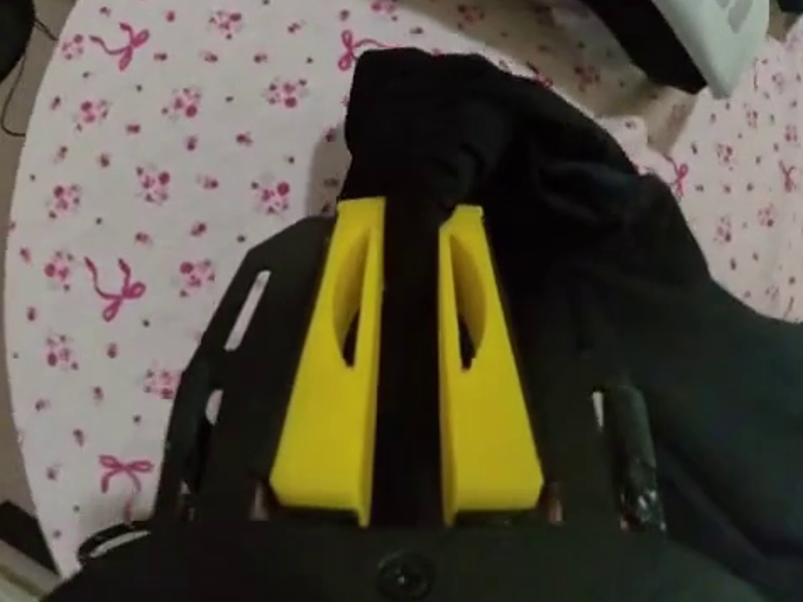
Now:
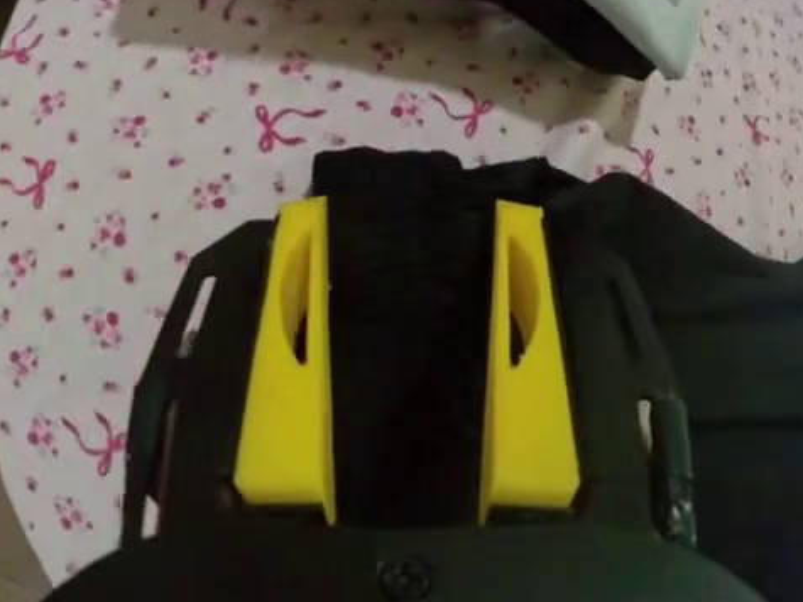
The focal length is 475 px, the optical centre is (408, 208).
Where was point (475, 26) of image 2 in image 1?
[552, 13]
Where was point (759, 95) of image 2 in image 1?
[798, 149]
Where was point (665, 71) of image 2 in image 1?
[713, 89]
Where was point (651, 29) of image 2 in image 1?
[708, 45]
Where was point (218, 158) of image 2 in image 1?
[299, 64]
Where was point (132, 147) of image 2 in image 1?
[223, 38]
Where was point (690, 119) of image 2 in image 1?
[728, 149]
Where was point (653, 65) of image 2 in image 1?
[704, 80]
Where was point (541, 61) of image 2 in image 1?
[605, 59]
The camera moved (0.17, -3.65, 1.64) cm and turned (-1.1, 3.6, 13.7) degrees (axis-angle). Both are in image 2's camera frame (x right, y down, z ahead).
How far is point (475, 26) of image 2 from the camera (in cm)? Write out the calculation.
Match in image 1: (552, 13)
Lens distortion: too large to triangulate
Depth by eye ≈ 24.8 cm
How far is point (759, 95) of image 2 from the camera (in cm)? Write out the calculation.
Match in image 1: (798, 149)
Lens distortion: too large to triangulate
Depth by eye ≈ 28.9 cm
